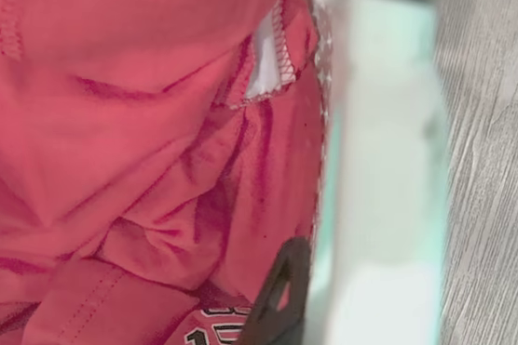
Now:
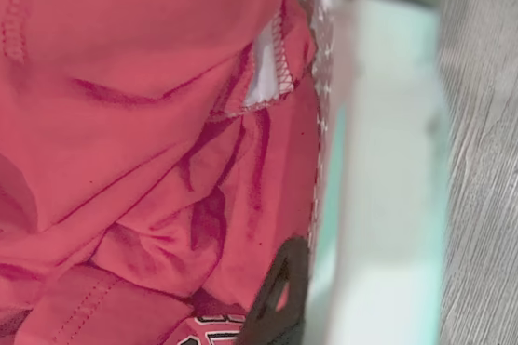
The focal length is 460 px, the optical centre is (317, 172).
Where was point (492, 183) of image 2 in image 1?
[502, 176]
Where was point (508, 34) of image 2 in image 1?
[516, 9]
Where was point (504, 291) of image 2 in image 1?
out of view
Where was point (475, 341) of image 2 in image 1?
out of view
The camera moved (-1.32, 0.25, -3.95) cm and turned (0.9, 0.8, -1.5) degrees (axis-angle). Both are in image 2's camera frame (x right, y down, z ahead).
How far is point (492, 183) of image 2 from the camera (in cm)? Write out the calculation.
Match in image 1: (502, 176)
Lens distortion: small
With the camera's turn undone = (502, 176) rotated by (-0.9, -0.8, 1.5) degrees = (494, 188)
Shift in y = 188 - 183 = 5 px, too small to triangulate
Estimated depth ≈ 41.3 cm
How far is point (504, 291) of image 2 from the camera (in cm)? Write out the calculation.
Match in image 1: out of view, so can't triangulate
Estimated depth ≈ 42.7 cm
